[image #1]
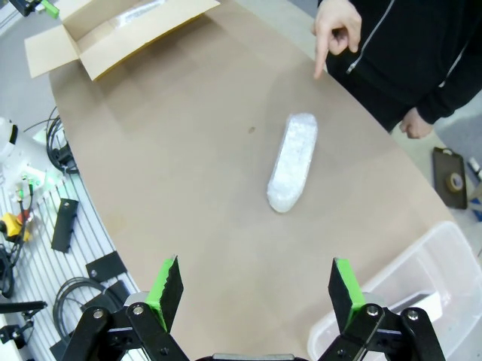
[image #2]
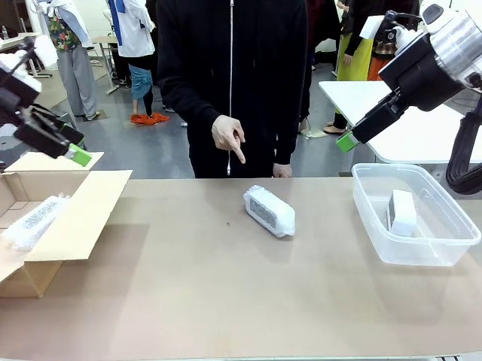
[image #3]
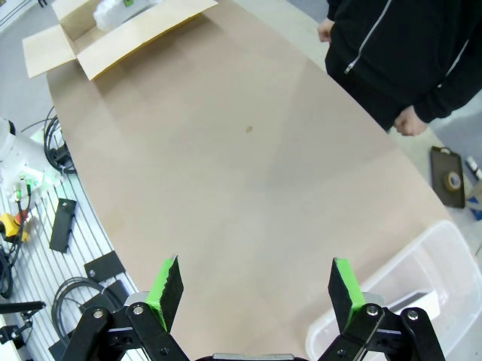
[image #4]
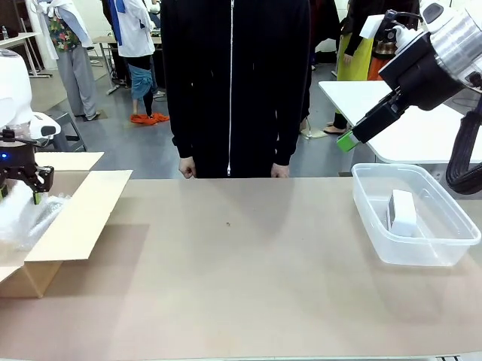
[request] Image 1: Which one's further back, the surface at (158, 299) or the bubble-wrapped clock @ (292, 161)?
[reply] The bubble-wrapped clock @ (292, 161).
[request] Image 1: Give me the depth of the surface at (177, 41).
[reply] 63.9 centimetres.
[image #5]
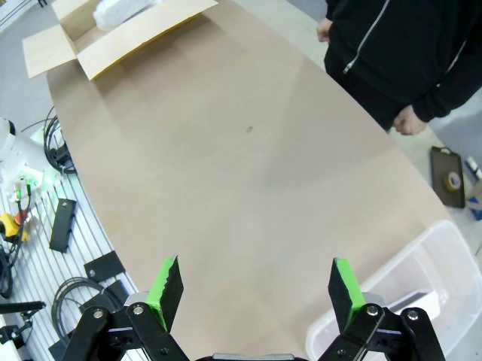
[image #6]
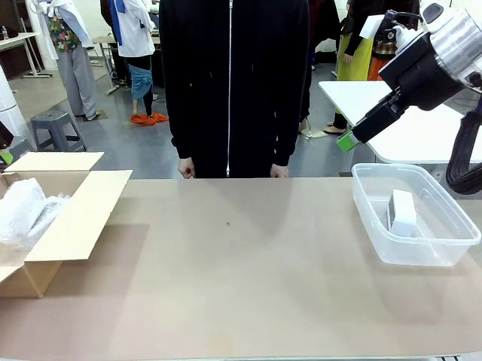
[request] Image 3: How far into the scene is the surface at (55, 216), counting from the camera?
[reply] 63.7 centimetres.
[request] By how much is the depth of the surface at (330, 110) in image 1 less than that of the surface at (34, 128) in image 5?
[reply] 108.7 centimetres.
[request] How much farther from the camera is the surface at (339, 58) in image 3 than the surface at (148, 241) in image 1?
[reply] 17.1 centimetres.
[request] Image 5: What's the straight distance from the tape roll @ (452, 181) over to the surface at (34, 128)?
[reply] 303.5 centimetres.
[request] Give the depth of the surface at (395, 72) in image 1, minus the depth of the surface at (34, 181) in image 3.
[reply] -11.9 centimetres.
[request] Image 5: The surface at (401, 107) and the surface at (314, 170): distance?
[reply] 37.1 centimetres.
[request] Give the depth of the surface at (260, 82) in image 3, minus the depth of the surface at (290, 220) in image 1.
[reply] 9.7 centimetres.
